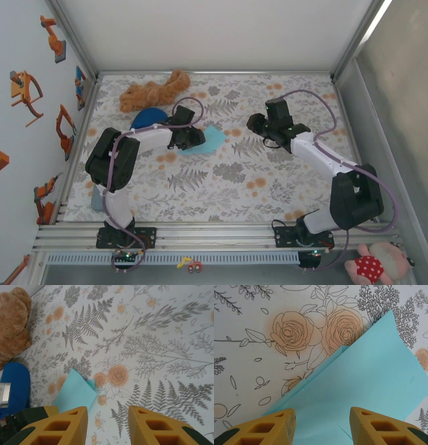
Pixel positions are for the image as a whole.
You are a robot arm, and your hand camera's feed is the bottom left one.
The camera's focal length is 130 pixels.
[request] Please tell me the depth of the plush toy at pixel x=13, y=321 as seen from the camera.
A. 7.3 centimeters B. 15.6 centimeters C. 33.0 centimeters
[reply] C
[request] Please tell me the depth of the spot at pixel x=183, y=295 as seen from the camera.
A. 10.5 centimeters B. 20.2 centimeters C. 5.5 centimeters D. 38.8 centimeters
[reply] B
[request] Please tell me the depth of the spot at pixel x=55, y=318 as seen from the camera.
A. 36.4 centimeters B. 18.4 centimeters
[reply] A
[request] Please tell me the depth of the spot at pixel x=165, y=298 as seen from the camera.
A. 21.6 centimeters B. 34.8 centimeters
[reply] A
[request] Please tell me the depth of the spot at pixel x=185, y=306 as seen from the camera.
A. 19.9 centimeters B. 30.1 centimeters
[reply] A
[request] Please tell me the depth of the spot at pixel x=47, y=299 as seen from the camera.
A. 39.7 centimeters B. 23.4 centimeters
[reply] A
